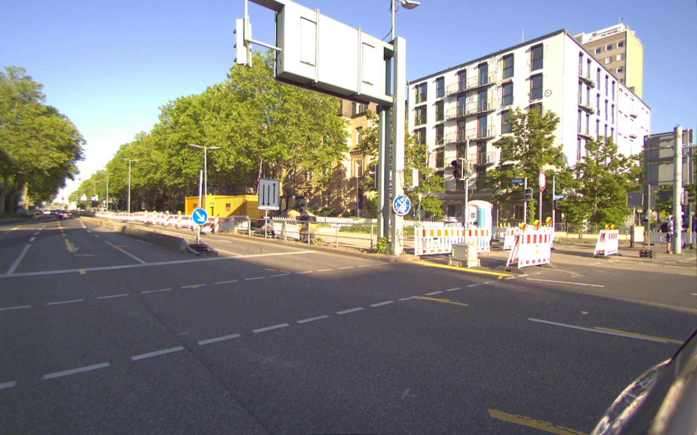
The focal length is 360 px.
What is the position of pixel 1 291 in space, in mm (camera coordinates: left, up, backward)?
(6545, -1439, -6889)

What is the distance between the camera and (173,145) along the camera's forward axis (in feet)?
189

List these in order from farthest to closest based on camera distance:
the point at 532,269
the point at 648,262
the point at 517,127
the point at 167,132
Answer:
1. the point at 167,132
2. the point at 517,127
3. the point at 648,262
4. the point at 532,269

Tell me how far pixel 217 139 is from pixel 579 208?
39.0 metres

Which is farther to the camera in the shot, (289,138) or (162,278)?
(289,138)

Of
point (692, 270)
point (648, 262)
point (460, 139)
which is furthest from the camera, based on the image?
point (460, 139)

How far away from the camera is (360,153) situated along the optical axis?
47655 mm

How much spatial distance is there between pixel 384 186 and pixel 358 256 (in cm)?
246

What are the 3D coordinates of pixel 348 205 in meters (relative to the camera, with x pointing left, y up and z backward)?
(-0.65, 1.05, -49.07)

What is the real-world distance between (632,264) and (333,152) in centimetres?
3144

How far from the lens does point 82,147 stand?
6652 centimetres

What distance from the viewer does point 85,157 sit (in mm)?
67920

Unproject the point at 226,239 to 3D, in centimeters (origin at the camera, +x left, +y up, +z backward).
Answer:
(617, -132, -1894)

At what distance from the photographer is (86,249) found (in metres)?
14.4

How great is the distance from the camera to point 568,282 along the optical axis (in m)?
7.86

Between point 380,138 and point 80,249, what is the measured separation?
12.5 m

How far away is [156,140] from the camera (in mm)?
65455

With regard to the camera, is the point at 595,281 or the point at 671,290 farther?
the point at 595,281

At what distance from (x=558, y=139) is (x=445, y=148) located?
12.2 metres

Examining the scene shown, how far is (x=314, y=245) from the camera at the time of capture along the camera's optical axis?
1452 centimetres

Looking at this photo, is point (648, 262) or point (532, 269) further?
point (648, 262)

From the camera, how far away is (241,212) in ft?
80.8

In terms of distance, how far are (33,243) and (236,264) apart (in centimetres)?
1287
